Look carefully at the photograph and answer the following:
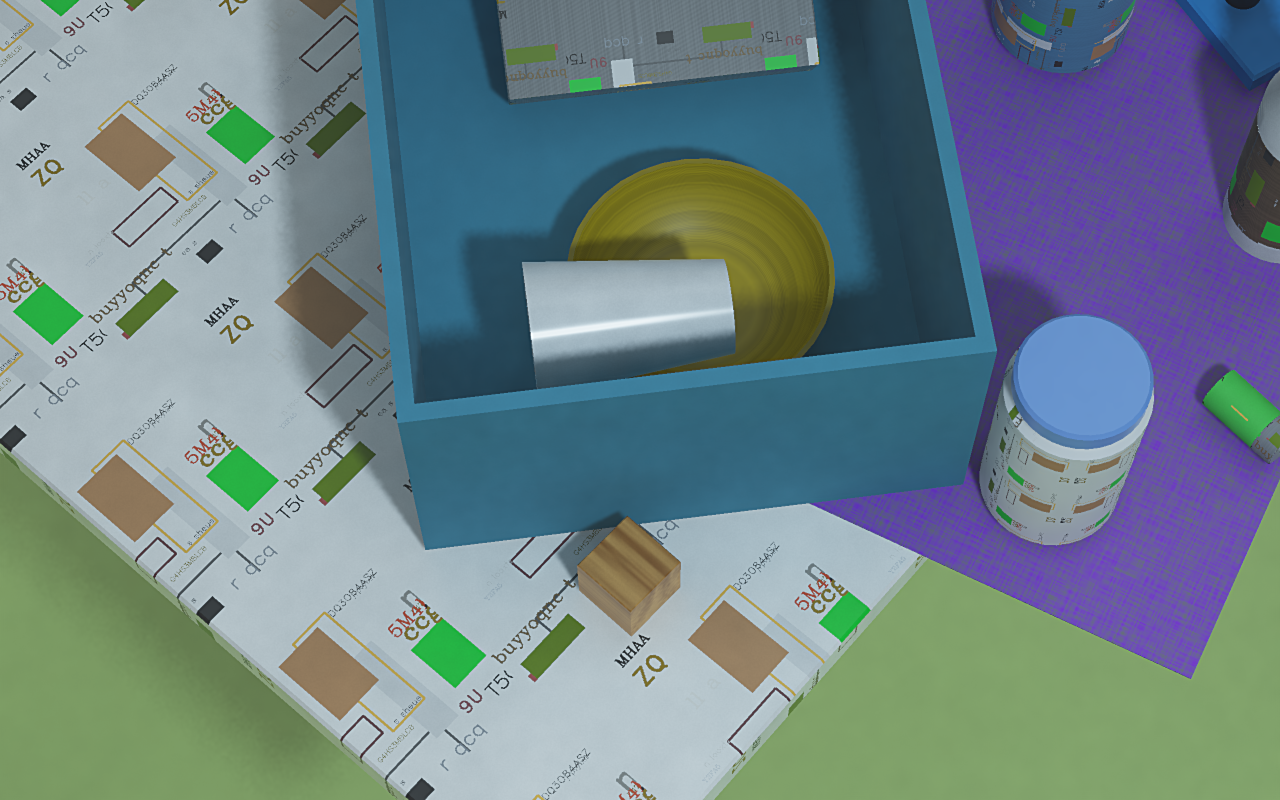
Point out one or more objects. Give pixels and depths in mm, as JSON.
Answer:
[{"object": "cup", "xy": [625, 317], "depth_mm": 1426}]

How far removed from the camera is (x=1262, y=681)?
7.665 feet

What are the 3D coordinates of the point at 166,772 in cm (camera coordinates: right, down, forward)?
(-40.5, 31.9, 231.1)

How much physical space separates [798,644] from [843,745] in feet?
2.867

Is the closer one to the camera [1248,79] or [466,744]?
[466,744]

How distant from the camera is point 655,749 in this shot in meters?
1.438

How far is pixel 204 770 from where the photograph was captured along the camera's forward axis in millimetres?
2311

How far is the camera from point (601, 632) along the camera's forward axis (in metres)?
1.466

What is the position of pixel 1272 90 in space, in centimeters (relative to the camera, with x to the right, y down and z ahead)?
(34.2, -16.7, 145.9)

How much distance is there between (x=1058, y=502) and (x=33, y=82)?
661 mm

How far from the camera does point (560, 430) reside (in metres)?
1.364

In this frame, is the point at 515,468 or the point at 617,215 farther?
the point at 617,215

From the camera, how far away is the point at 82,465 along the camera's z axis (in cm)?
151.0

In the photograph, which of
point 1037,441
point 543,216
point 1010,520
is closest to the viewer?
point 1037,441

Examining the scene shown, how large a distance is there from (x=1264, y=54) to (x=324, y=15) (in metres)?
0.562

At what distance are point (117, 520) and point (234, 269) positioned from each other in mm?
166

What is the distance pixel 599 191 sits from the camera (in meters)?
1.576

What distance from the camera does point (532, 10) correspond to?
1.562m
